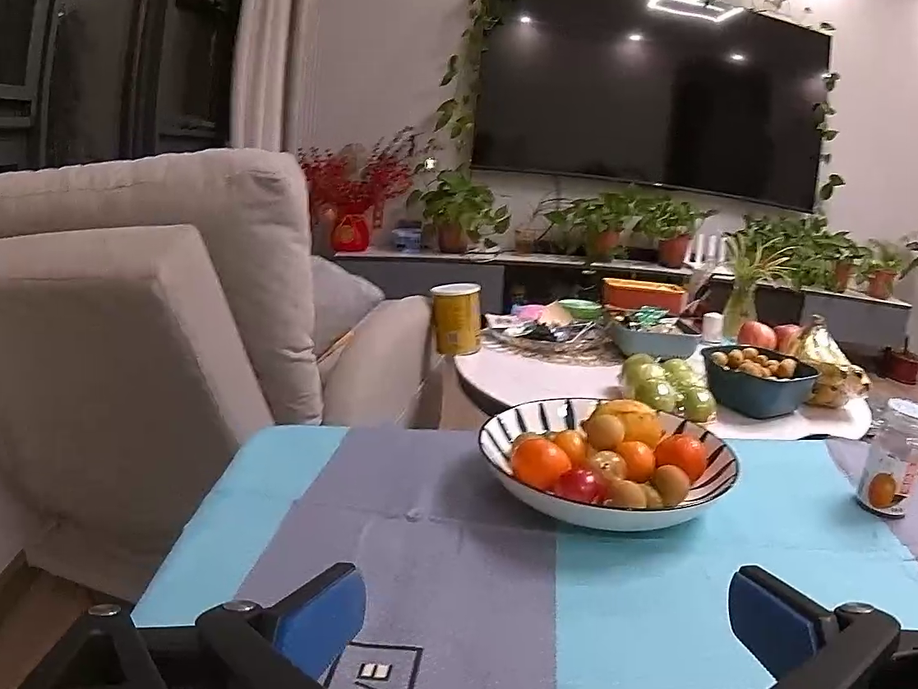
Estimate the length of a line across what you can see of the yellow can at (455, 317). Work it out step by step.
Real size ≈ 12.9 cm
Edges: (455, 283), (455, 354)
Apparent size = 354 − 283 = 71 px
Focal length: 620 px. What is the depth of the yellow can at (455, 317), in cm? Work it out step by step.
Depth = focal length × real size / apparent size = 620 × 12.9 / 71 = 112.6 cm
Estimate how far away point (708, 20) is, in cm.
226.4
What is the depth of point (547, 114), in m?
2.381
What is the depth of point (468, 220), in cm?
236.9
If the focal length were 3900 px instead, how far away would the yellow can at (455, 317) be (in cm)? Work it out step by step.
Depth = focal length × real size / apparent size = 3900 × 12.9 / 71 = 708.6 cm
